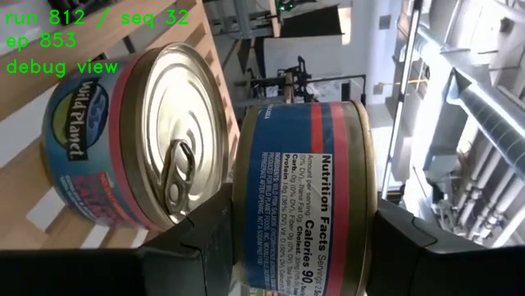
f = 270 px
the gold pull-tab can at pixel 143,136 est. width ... 9.3 cm
